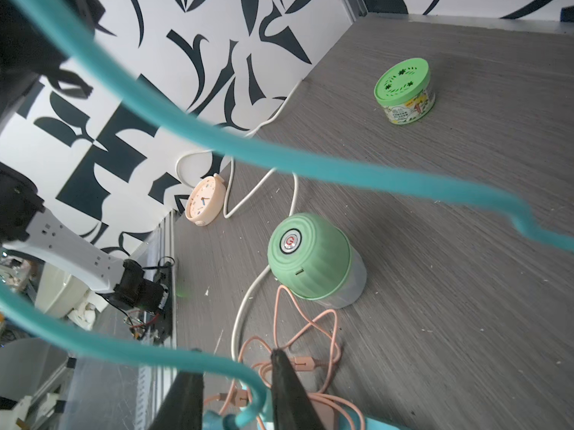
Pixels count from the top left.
**Using depth, how far is the spot at pixel column 176, row 286 from the spot at pixel column 60, row 175?**
Somewhere around 44.8 centimetres.

**Find the distance between the spot at pixel column 176, row 286 and the camera.**
It's about 58.3 centimetres away.

**Which has the lower depth value, the spot at pixel column 378, row 125 or the spot at pixel column 165, row 271?**
The spot at pixel column 378, row 125, I think.

**How far does the spot at pixel column 54, row 426 lie from the point of view of this shot?**
Roughly 62.1 centimetres from the viewpoint.

